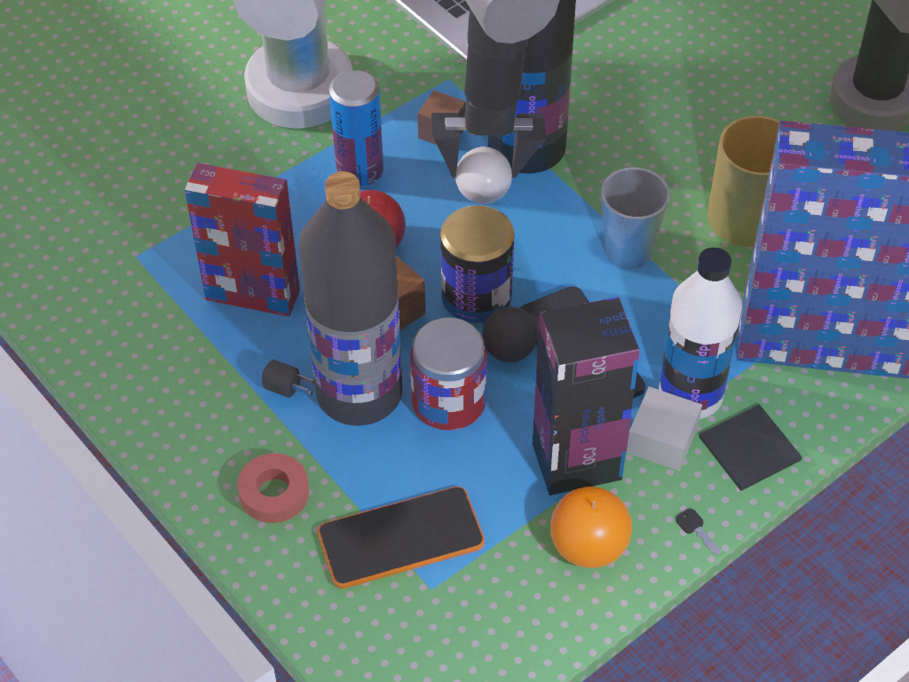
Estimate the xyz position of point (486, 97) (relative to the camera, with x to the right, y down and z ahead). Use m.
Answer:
(0.031, -0.238, 1.718)

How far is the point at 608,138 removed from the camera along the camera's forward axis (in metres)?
1.989

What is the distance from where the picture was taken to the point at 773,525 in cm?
170.5

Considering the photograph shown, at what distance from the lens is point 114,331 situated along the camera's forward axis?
182.8 centimetres

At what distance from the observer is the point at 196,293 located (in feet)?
6.092

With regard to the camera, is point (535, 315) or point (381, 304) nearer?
point (381, 304)

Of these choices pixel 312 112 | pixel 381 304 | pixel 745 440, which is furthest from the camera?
pixel 312 112

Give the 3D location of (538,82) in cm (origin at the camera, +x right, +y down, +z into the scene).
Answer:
(8.8, -27.2, 184.4)

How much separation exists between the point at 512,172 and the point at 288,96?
0.306 meters

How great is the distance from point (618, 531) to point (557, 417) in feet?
0.395

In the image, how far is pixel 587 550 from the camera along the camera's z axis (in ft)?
5.284

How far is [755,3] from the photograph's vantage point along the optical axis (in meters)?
2.122

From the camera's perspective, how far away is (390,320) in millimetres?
1649

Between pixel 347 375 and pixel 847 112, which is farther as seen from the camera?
pixel 847 112

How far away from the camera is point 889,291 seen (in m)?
1.681

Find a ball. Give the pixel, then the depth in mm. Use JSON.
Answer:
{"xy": [509, 334], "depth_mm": 1759}

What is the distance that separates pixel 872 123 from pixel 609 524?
64.2cm

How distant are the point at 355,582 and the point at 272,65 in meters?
0.634

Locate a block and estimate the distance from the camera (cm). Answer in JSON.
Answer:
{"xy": [664, 428], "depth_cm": 170.5}
